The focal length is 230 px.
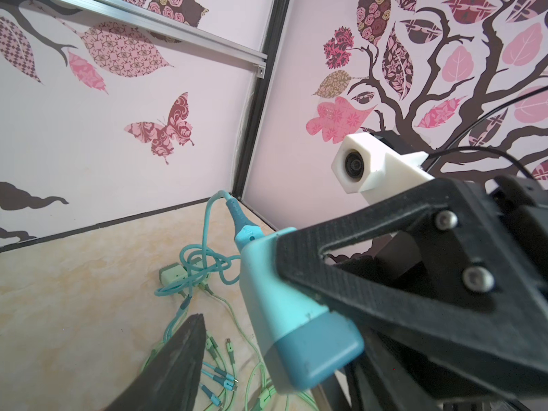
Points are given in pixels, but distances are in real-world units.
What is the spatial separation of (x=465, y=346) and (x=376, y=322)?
22mm

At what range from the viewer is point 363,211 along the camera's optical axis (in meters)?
0.089

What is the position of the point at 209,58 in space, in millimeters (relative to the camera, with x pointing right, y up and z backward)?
(-168, 358, -577)

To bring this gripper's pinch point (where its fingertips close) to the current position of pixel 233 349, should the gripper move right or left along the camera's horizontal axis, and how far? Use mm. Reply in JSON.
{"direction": "left", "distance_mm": 67}

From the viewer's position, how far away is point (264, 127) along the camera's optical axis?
759mm

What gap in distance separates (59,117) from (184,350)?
1.820ft

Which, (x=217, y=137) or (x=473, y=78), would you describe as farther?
(x=217, y=137)

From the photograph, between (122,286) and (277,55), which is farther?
(277,55)

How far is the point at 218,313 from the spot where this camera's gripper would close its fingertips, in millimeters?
393

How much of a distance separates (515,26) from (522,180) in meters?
0.498

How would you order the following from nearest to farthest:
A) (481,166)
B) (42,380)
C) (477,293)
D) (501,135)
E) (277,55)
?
(477,293)
(42,380)
(501,135)
(481,166)
(277,55)

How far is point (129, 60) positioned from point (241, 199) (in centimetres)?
52.8

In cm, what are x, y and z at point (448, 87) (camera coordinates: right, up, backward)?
(34.1, 21.8, -44.6)

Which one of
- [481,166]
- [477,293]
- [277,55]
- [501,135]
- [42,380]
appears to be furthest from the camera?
[277,55]

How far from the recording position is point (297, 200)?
2.389 ft

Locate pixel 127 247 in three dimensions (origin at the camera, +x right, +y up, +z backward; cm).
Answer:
(-32.5, -8.5, -50.7)

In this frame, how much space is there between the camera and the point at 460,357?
0.066 m

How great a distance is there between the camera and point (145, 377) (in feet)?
0.212

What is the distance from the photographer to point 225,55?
60.3cm

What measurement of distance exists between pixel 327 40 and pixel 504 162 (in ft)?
1.490

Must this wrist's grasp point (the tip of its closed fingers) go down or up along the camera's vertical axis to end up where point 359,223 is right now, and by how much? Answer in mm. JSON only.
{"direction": "up", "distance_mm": 41}

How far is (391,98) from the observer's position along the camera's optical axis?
51.0cm

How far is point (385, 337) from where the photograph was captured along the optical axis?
3.90 inches

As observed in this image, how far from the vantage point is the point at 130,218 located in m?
0.600

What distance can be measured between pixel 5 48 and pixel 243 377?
60.6 cm

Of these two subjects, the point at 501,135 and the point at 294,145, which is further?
the point at 294,145

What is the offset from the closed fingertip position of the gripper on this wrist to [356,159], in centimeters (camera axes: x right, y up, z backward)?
(6.0, 7.7, -6.4)
